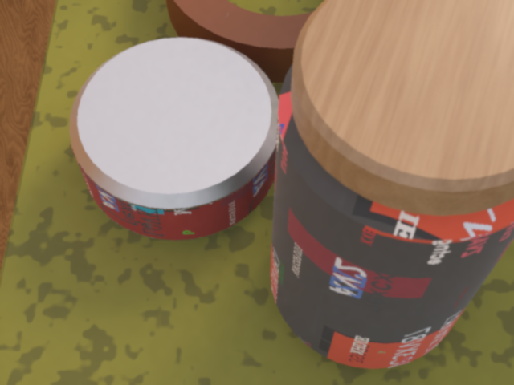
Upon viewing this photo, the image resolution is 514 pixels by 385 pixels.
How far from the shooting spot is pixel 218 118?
0.282 m

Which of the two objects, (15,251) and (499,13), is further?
(15,251)

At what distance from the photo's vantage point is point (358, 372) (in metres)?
0.267

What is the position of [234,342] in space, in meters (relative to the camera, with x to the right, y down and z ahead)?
(-0.008, 0.057, 0.272)

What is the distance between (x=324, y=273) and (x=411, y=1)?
0.260 feet

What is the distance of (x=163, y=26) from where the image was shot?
35.4 cm

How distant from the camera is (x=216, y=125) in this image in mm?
281

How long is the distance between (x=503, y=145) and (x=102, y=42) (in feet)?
0.779

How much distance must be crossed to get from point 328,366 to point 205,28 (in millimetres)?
157

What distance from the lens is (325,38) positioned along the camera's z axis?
0.579 feet

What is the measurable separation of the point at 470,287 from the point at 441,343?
0.229 ft

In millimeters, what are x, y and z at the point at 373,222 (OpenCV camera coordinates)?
(28, 7, 172)

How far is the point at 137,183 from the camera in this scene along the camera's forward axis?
0.267 m

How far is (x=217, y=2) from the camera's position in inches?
12.96

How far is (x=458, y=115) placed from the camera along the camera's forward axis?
165 mm

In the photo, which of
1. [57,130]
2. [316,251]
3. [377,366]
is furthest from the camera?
[57,130]

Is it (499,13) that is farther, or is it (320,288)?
(320,288)

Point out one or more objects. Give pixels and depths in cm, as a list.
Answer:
- jar (392, 173): 15.8 cm
